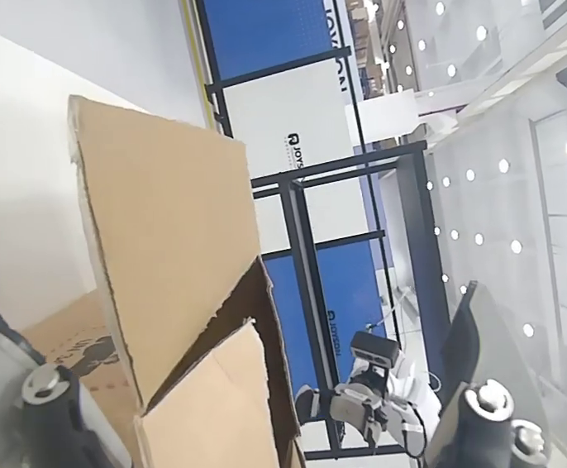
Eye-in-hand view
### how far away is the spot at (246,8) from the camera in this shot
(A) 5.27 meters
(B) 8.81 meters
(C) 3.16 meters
(C)

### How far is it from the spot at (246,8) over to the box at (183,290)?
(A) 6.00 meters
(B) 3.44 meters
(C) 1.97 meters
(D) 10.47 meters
(B)

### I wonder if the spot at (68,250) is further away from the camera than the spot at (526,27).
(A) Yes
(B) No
(B)

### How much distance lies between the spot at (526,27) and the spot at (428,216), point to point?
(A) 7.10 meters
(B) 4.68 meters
(B)

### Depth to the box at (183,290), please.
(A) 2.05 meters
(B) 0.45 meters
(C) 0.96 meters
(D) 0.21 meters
(D)

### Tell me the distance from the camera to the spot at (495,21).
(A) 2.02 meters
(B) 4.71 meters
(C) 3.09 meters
(B)

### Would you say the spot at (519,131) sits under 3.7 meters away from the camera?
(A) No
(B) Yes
(A)

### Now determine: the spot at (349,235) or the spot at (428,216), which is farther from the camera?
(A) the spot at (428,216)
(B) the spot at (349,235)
(B)

